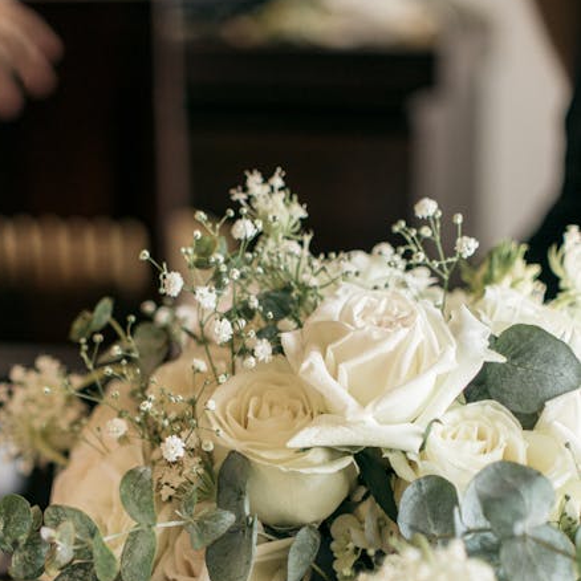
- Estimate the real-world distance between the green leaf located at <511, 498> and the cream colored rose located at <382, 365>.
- 8.6cm
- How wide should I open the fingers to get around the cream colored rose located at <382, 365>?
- 7.9cm
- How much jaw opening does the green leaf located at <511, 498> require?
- 3.5cm
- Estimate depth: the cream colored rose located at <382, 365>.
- 84.0cm
